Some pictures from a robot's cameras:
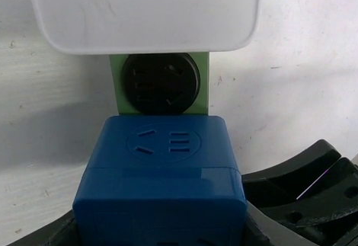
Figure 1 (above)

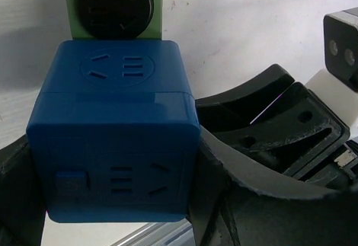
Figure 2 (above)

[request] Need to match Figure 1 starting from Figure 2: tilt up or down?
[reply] up
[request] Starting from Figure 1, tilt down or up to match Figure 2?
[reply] down
